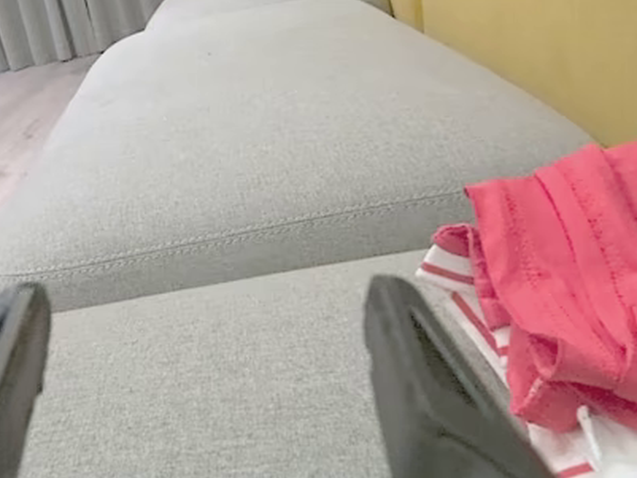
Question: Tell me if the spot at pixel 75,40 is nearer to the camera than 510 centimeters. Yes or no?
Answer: Yes.

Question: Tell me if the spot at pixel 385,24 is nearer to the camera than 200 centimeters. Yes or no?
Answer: Yes.

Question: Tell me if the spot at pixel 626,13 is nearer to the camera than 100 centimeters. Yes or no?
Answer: Yes.

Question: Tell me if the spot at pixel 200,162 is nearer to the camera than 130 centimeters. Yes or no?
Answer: Yes.

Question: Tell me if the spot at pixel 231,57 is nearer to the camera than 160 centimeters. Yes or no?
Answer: Yes.

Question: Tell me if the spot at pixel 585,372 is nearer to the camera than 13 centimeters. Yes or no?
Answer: No.

